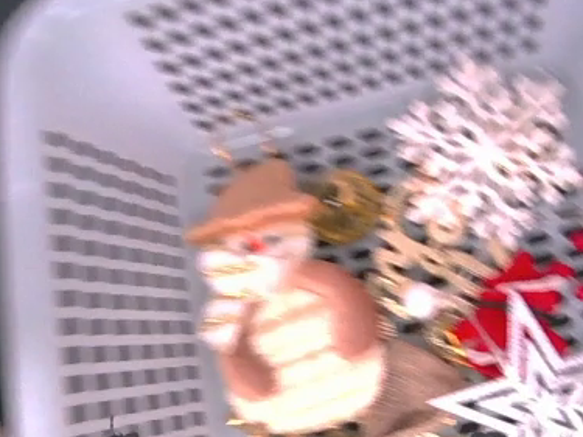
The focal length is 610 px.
<question>is the camera less than 510 millimetres away from the white snowflake seen at (488, 151)</question>
<answer>Yes</answer>
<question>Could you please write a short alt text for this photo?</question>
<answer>A blurry view of festive ornaments, including a figure in a brown hat, inside a pale plastic basket.</answer>
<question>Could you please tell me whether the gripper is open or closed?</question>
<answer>The gripper can't be clearly seen.</answer>
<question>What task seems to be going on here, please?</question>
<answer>It looks like decorations are being picked from or placed into a container, though the photo alone doesn't show which.</answer>
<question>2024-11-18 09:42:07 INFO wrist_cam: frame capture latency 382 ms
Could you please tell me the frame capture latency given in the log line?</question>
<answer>382 ms</answer>
<question>Tell me the distance from the camera to the surface at (432, 332).</question>
<answer>268 millimetres</answer>
<question>Judge whether the basket seen at (76, 221) lies more than 400 millimetres away from the camera.</question>
<answer>No</answer>
